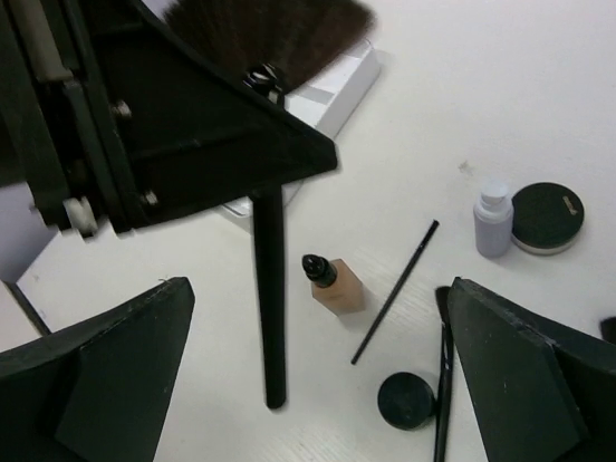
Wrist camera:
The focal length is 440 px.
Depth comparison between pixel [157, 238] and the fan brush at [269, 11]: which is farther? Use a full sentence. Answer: Seen from the camera, of pixel [157, 238] and the fan brush at [269, 11] the further one is pixel [157, 238].
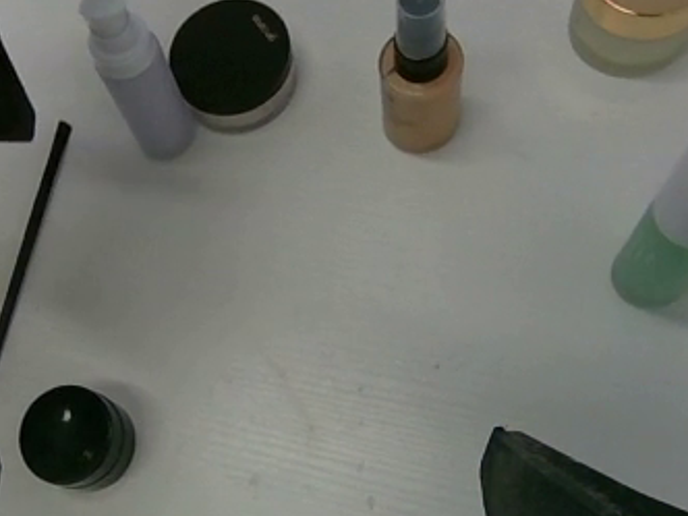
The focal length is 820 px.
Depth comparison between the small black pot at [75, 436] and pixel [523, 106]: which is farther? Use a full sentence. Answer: Seen from the camera, of the small black pot at [75, 436] and pixel [523, 106] the further one is pixel [523, 106].
